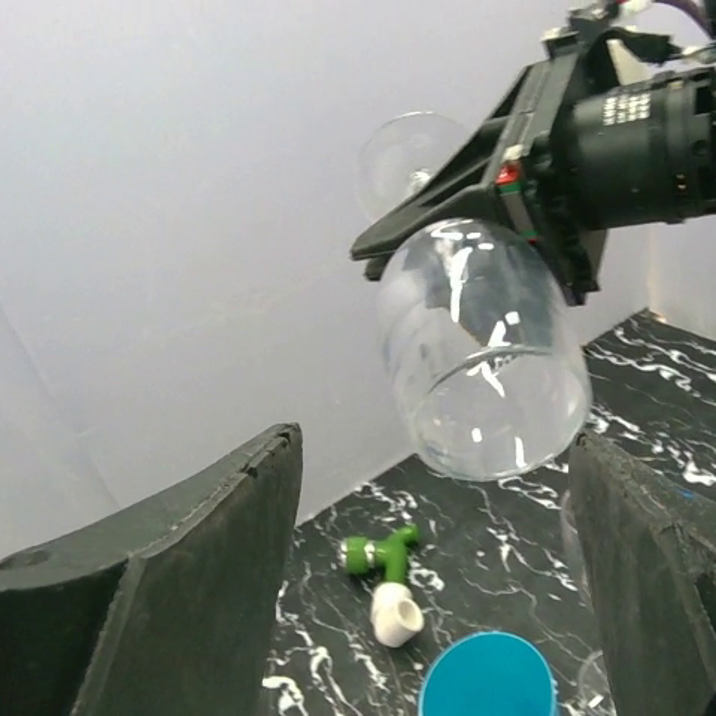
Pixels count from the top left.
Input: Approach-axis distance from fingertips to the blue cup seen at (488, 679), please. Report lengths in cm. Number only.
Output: 2.9
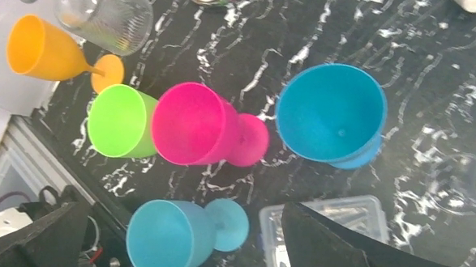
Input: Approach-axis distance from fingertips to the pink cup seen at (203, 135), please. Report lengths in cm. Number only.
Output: 22.7
